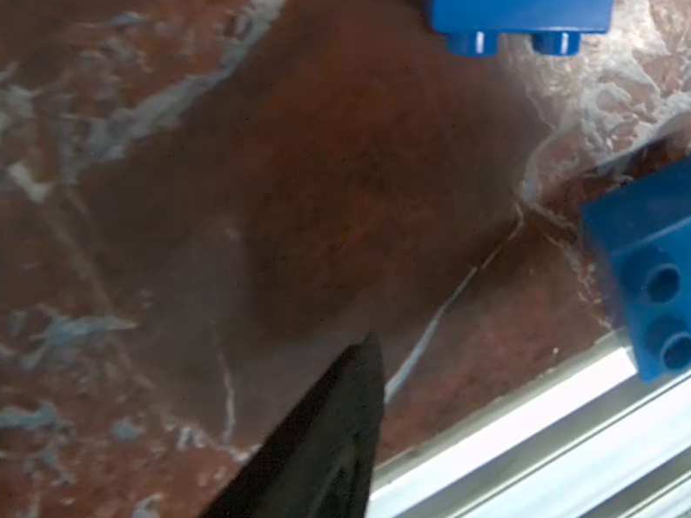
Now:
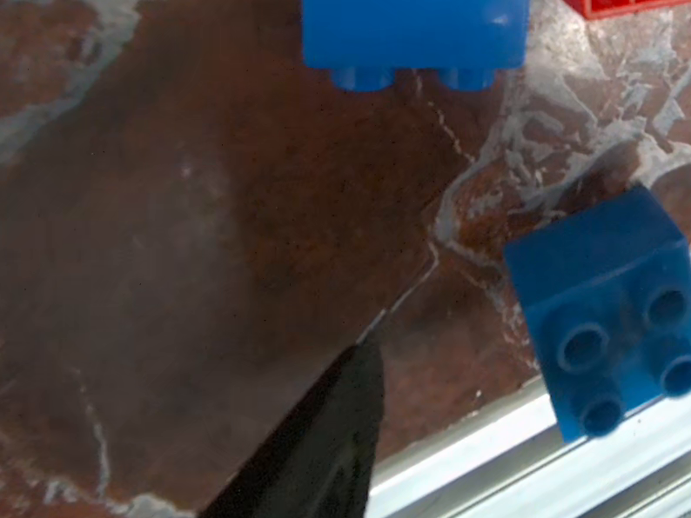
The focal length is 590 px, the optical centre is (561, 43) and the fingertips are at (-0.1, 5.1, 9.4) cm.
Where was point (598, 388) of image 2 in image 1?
[674, 328]
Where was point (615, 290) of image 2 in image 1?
[688, 235]
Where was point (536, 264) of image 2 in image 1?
[612, 219]
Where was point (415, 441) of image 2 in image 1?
[499, 395]
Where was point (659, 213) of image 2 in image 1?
out of view
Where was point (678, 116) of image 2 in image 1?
out of view
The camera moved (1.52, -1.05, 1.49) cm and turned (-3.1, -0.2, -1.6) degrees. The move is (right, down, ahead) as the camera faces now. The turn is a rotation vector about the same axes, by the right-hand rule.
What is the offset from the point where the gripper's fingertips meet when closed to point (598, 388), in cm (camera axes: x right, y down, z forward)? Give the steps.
Same point in image 1: (674, 328)
Lens distortion: small
Without the rotation = (674, 328) rotated by (3.1, 0.2, 1.6) degrees = (666, 293)
Disparity in y = 293 - 388 = -95 px
Pixels from centre = 293 - 43 = 250 px
Depth = (focal length * move down - pixels from centre * move ahead) / disparity = (590 * (-1.05) - 250 * 1.49) / (-95) = (-619.5 - 372.5) / (-95) = -992 / (-95) = 10.4 cm
Right of the camera ~ 0.7 cm
Down from the camera ~ 5.7 cm
From the fingertips = (right, down, depth) - fingertips = (0.7, 5.7, 10.4) - (-0.1, 5.1, 9.4) = (0.8, 0.6, 1.0) cm
If I closed now, would that point be between the fingertips? maybe
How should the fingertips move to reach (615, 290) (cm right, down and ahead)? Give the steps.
Same point in image 1: (688, 235)
Lens distortion: small
Without the rotation = (688, 235) rotated by (3.1, 0.2, 1.6) degrees = (683, 204)
Disparity in y = 204 - 290 = -86 px
Pixels from centre = 204 - 43 = 161 px
Depth = (focal length * move down - pixels from centre * move ahead) / disparity = (590 * (-1.05) - 161 * 1.49) / (-86) = (-619.5 - 239.89) / (-86) = -859.39 / (-86) = 10.0 cm
Right of the camera ~ 0.9 cm
Down from the camera ~ 3.9 cm
From the fingertips = (right, down, depth) - fingertips = (0.9, 3.9, 10.0) - (-0.1, 5.1, 9.4) = (1.0, -1.2, 0.6) cm
If I closed now, would that point be between the fingertips? maybe
